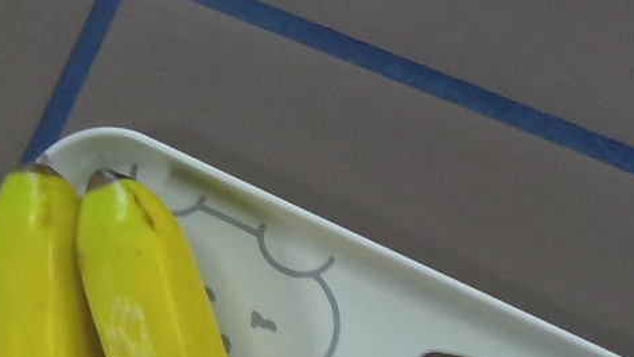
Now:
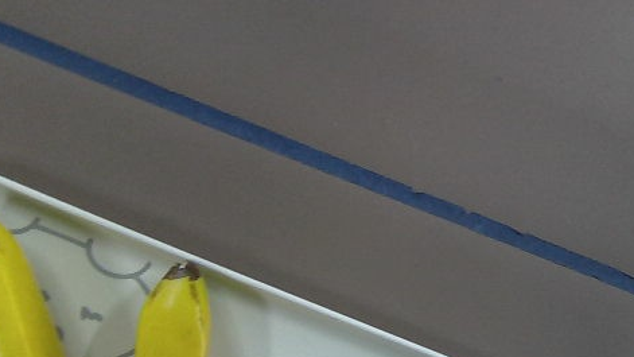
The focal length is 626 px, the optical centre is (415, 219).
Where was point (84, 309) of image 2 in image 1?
[255, 314]
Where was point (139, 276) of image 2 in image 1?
[320, 275]
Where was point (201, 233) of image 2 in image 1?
[395, 221]
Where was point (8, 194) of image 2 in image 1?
[172, 167]
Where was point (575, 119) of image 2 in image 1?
out of view
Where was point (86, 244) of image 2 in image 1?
[258, 231]
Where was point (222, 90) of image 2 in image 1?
[423, 38]
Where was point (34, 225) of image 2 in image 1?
[199, 206]
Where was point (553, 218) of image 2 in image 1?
out of view
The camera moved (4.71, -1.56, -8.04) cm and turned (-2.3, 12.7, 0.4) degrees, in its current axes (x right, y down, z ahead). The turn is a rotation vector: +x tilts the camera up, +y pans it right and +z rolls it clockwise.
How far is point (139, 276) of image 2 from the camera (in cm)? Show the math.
Same point in image 1: (320, 275)
Lens distortion: small
With the camera's turn undone = (320, 275) rotated by (2.3, -12.7, -0.4) degrees = (171, 253)
Shift in x = 171 − 139 = 32 px
Pixels from centre = 171 − 415 = -244 px
Depth = (focal length × move right − pixels from centre × move ahead) ÷ shift = (626 × 4.71 − (-244) × (-8.04)) ÷ 32 = (2948.46 − 1961.76) ÷ 32 = 986.7 ÷ 32 = 30.8 cm
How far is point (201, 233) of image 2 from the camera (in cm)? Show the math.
Same point in image 1: (395, 221)
Lens distortion: small
With the camera's turn undone = (395, 221) rotated by (2.3, -12.7, -0.4) degrees = (253, 196)
Shift in x = 253 − 201 = 52 px
Pixels from centre = 253 − 415 = -162 px
Depth = (focal length × move right − pixels from centre × move ahead) ÷ shift = (626 × 4.71 − (-162) × (-8.04)) ÷ 52 = (2948.46 − 1302.48) ÷ 52 = 1645.98 ÷ 52 = 31.7 cm
